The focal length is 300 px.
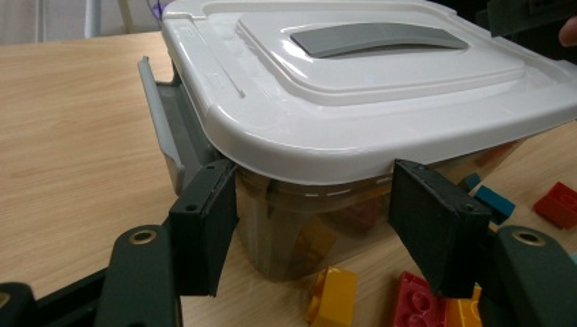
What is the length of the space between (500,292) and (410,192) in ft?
0.105

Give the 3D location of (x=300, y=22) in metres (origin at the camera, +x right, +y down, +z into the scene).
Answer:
(0.008, -0.094, 0.197)

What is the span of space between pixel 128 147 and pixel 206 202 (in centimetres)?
24.3

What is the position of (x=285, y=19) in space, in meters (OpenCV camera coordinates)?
(-0.002, -0.096, 0.197)

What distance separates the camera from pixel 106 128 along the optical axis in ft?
0.954

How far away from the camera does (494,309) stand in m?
0.064

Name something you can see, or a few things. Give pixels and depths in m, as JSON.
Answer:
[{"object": "storage box", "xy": [300, 225], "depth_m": 0.148}]

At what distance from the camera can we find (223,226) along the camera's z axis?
8.4cm

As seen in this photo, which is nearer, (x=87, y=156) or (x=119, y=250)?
(x=119, y=250)

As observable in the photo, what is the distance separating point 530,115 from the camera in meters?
0.145

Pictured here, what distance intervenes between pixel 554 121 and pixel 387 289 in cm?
14.6

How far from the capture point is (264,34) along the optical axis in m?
0.175

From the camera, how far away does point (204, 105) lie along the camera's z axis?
10.6cm

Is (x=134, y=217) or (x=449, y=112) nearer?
(x=449, y=112)

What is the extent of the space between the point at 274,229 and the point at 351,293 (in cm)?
6.9

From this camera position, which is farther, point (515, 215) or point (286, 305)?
point (515, 215)

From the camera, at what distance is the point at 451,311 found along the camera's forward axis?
19.2 centimetres

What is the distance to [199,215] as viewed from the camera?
0.068 m
